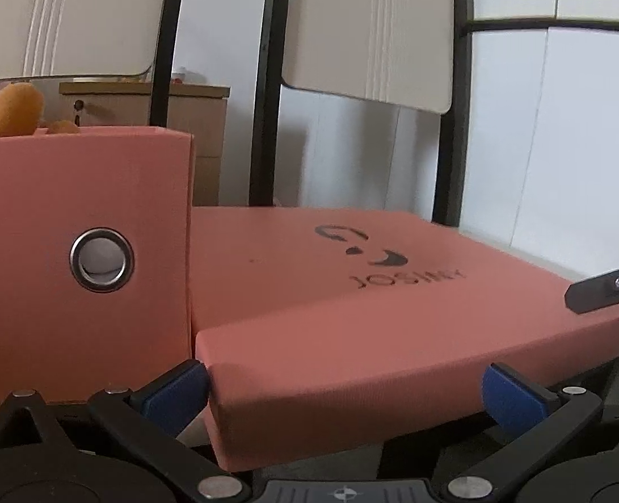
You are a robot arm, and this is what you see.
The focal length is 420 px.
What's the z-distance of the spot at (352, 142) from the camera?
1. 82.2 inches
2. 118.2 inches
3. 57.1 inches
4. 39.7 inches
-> 4
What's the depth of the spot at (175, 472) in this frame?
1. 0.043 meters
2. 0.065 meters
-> 2
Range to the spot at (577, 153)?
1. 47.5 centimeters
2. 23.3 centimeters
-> 1
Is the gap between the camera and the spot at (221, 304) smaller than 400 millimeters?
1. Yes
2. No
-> 1
